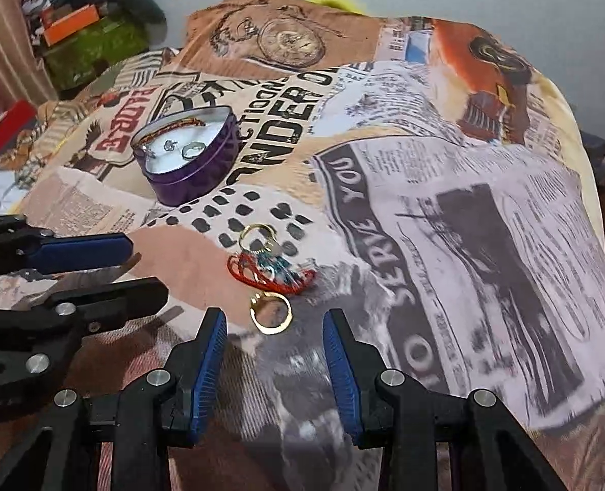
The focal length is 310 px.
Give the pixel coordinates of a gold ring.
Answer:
(271,310)

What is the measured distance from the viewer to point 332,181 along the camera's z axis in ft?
0.65

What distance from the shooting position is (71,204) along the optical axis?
0.23 m

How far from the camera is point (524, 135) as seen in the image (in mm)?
376

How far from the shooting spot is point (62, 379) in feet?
0.23

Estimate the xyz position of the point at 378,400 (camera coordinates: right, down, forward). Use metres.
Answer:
(0.021, 0.041, 0.074)

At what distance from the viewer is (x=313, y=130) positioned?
278 millimetres

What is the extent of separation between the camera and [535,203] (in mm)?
220

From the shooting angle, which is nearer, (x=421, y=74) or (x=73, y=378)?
(x=73, y=378)

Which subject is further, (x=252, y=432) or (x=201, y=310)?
(x=201, y=310)

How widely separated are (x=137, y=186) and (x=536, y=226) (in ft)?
1.16

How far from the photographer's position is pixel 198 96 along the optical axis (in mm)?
335

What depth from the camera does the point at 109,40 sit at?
1098 mm

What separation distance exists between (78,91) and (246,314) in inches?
71.44

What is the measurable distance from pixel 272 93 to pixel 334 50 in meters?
0.31

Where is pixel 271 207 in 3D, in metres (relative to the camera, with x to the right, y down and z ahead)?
(-0.018, -0.022, 0.182)

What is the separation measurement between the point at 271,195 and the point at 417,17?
0.74m

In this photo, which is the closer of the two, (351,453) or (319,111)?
(351,453)
